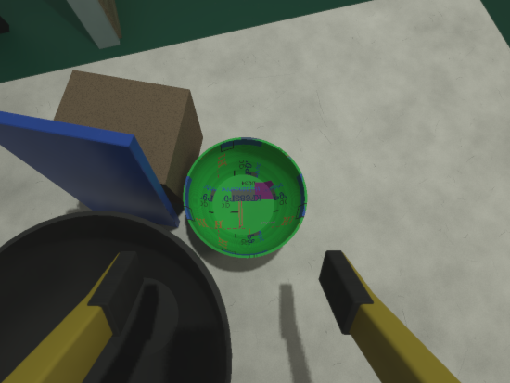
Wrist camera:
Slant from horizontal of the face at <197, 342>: 51°
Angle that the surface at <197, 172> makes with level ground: 77°
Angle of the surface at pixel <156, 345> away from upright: 89°
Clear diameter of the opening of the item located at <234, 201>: 10cm
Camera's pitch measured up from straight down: 15°
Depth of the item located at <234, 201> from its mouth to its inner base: 4cm
